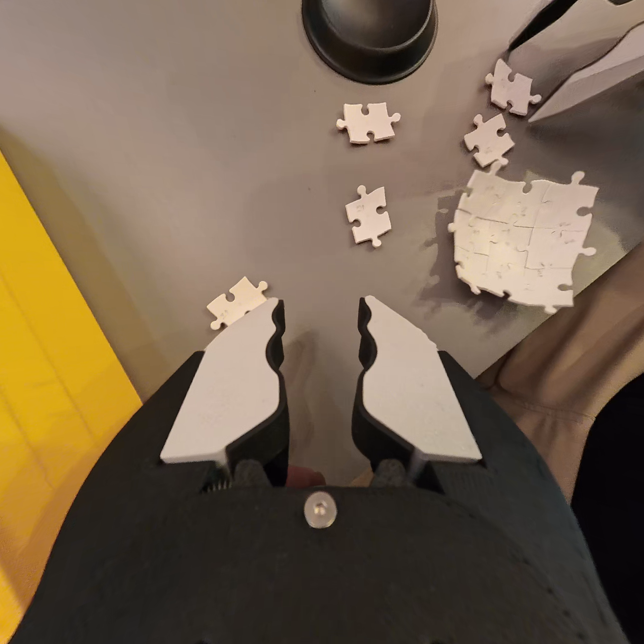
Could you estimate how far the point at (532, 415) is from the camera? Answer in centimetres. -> 22.5 cm
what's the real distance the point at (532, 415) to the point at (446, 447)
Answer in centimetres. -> 22.3 cm
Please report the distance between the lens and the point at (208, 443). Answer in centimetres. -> 6.4 cm
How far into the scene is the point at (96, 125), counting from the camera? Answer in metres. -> 0.166 m
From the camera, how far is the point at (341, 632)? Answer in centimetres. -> 3.7 cm
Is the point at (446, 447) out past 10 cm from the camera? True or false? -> false
